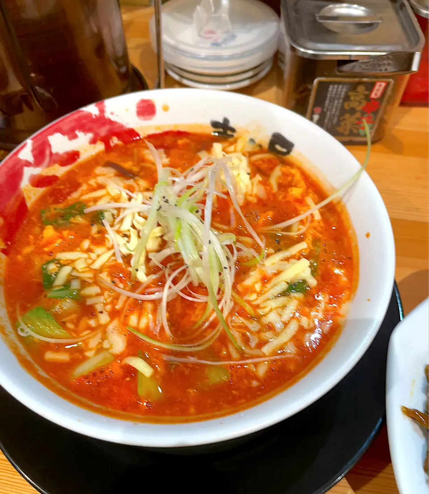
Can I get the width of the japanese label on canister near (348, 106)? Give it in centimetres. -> Approximately 5.7 centimetres.
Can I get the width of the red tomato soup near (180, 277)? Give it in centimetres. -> Approximately 19.1 centimetres.
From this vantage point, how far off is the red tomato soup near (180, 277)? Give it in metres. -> The red tomato soup near (180, 277) sits about 0.332 metres away.
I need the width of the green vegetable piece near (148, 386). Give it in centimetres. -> Probably around 1.1 centimetres.
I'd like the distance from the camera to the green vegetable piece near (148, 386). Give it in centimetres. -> 29.9 centimetres or so.
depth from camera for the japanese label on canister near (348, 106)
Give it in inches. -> The japanese label on canister near (348, 106) sits about 16.9 inches away.
